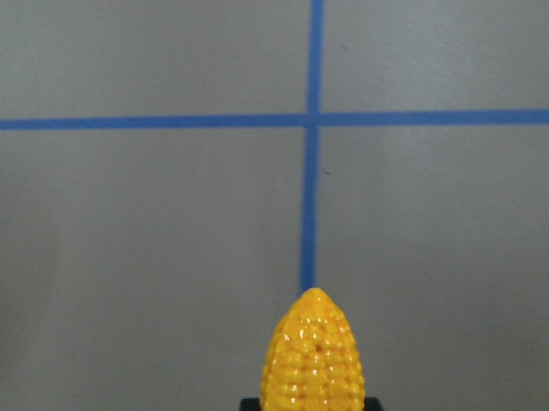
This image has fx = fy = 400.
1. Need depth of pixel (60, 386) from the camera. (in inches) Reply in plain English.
Pixel (60, 386) lies at roughly 10.8 in from the camera.
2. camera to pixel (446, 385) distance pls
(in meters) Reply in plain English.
The range from the camera to pixel (446, 385) is 0.222 m.
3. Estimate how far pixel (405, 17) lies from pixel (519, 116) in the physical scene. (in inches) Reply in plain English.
Pixel (405, 17) lies at a distance from pixel (519, 116) of about 4.2 in.
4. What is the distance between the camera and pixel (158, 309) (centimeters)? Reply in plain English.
Measured from the camera, pixel (158, 309) is 27.3 cm away.
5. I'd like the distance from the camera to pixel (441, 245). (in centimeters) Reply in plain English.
From the viewpoint of this photo, pixel (441, 245) is 24.2 cm away.
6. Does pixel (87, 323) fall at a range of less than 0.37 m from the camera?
yep
